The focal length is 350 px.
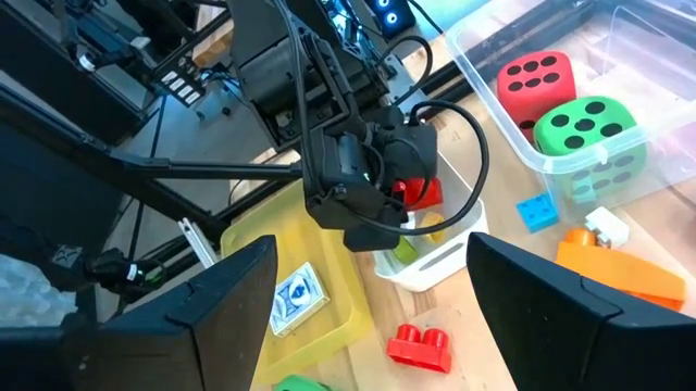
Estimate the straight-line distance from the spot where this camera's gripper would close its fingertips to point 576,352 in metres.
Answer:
0.06

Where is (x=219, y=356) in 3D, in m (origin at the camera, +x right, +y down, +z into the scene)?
(-0.024, 0.032, 0.068)

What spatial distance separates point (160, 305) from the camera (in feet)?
0.21

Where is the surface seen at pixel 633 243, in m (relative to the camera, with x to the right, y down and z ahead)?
(0.289, 0.051, 0.350)

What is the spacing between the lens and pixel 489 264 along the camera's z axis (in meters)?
0.09

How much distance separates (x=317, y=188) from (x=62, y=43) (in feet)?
4.67

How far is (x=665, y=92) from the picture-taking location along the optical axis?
411mm

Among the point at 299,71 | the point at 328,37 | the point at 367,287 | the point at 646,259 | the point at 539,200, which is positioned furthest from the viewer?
the point at 367,287

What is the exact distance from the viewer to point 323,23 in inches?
16.67

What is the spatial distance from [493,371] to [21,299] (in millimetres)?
2652

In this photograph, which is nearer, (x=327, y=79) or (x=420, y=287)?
(x=327, y=79)

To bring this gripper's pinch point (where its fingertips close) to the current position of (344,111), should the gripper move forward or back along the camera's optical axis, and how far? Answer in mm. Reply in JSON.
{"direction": "forward", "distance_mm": 185}

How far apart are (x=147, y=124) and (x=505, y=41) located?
13.083 ft

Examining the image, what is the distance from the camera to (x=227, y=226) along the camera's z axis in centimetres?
65.5

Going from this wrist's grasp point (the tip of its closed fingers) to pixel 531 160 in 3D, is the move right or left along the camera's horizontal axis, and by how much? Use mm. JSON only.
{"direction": "right", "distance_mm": 145}

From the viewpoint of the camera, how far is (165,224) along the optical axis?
8.304 feet

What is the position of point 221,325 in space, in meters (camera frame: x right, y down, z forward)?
(-0.024, 0.026, 0.068)

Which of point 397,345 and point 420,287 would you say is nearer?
point 397,345

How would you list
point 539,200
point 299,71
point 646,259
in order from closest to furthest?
point 299,71
point 646,259
point 539,200

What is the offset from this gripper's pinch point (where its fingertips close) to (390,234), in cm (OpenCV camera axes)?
(3.3, 2.0, 22.8)

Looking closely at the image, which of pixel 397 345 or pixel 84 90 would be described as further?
pixel 84 90

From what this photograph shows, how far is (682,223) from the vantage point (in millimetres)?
339

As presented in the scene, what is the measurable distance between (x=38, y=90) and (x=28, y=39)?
42.5 centimetres

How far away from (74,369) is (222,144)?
2.76 metres

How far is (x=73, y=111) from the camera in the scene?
3347 millimetres

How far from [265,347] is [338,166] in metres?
0.35

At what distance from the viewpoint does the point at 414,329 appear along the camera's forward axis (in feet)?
1.30
